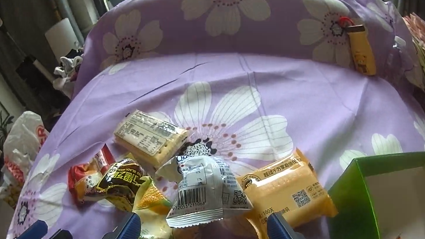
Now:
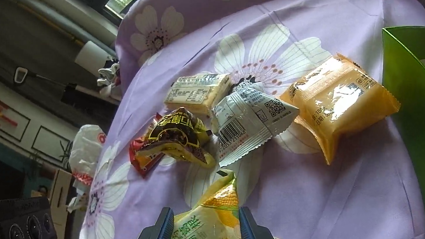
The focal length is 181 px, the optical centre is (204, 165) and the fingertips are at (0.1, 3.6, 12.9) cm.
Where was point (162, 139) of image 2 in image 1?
[110, 193]
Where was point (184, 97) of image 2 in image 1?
[136, 139]
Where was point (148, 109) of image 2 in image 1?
[95, 132]
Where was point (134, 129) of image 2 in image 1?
[77, 149]
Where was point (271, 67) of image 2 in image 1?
[231, 137]
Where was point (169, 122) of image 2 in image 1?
[122, 178]
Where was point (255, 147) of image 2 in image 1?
[206, 222]
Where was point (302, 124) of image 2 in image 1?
[249, 219]
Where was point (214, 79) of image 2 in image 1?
[173, 133]
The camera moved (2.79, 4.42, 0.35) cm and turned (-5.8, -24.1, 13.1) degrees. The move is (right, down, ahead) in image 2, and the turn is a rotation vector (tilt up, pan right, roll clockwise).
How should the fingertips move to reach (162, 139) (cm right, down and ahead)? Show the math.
Match in image 1: (110, 193)
Lens distortion: too large to triangulate
Depth by eye: about 16.9 cm
Right of the camera: about -4.1 cm
Down from the camera: about -2.5 cm
From the fingertips = (right, down, depth) - fingertips = (-4.1, -2.5, 16.9) - (0.1, 3.6, 12.9) = (-4.2, -6.1, 4.0) cm
If I closed now, would that point be between the fingertips? no
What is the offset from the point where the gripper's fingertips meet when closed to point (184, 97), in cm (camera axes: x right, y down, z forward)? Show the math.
Match in image 1: (136, 139)
Lens distortion: too large to triangulate
Depth by eye: about 22.7 cm
Right of the camera: about -2.8 cm
Down from the camera: about -9.1 cm
From the fingertips = (right, down, depth) - fingertips = (-2.8, -9.1, 22.7) - (0.1, 3.6, 12.9) = (-2.9, -12.7, 9.8) cm
If I closed now, would that point be between the fingertips? no
